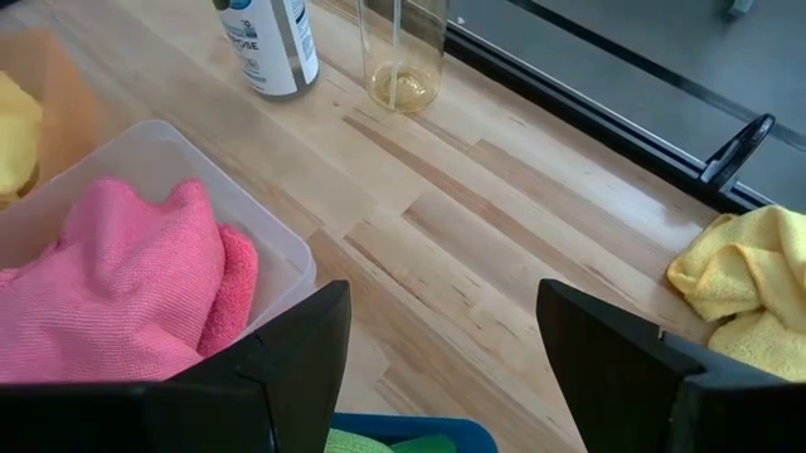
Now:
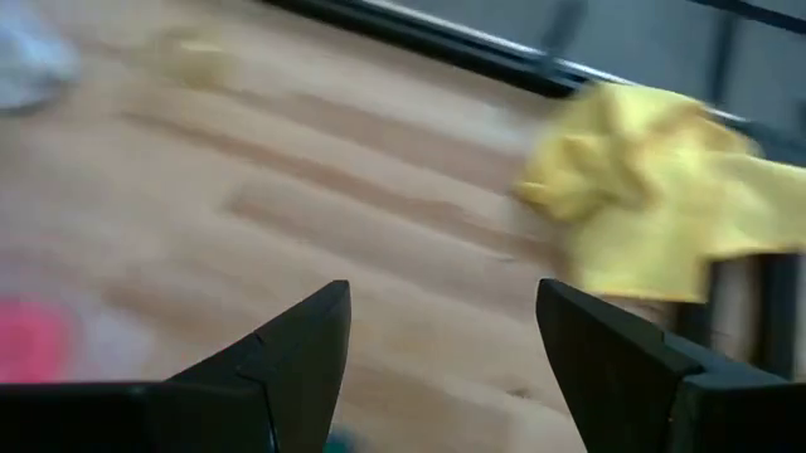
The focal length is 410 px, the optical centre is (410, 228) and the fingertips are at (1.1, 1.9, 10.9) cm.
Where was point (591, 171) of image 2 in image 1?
[753, 281]
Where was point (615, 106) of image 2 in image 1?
[789, 228]
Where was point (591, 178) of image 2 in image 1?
[751, 287]
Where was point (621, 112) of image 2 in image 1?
[796, 235]
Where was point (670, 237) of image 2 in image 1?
out of view
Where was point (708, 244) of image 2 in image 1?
out of view
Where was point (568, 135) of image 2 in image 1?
[732, 242]
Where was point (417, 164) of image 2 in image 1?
[575, 227]
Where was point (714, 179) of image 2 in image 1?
out of view
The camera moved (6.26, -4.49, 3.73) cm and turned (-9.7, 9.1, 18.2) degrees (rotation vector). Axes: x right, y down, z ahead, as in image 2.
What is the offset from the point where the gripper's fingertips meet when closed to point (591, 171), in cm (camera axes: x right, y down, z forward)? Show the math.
In image 1: (753, 281)
Lens distortion: small
With the camera's turn undone = (753, 281) rotated by (9.7, -9.1, -18.2) degrees = (648, 121)
Disparity in x = 648 - 591 = 57 px
Pixels from centre = 648 - 410 = 238 px
Depth = (focal length · move right - pixels from centre · move ahead) / disparity = (410 · 6.26 - 238 · 3.73) / 57 = (2566.6 - 887.74) / 57 = 1678.86 / 57 = 29.5 cm
Right of the camera = (x - centre x) · depth / focal length = (591 - 410) · 29.5 / 410 = 13.0 cm
Down from the camera = (y - centre y) · depth / focal length = (171 - 228) · 29.5 / 410 = -4.1 cm
From the fingertips = (right, down, depth) - fingertips = (13.0, -4.1, 29.5) - (1.1, 1.9, 10.9) = (11.9, -6.0, 18.6) cm
Is that point where the fingertips would close? no
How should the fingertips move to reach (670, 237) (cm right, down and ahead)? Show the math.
In image 1: out of view, so can't triangulate
Estimated depth ≈ 26.8 cm
Right of the camera ≈ 17.2 cm
Down from the camera ≈ 0.6 cm
From the fingertips = (right, down, depth) - fingertips = (17.2, 0.6, 26.8) - (1.1, 1.9, 10.9) = (16.1, -1.3, 15.9) cm
Is that point where the fingertips would close? no
